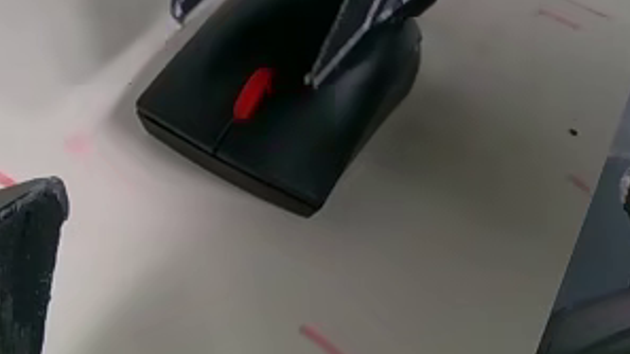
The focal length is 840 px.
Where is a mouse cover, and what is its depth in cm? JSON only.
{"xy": [289, 109], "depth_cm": 22.9}
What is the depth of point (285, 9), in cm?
25.5
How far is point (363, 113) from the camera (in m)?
0.238
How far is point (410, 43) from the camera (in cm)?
26.3
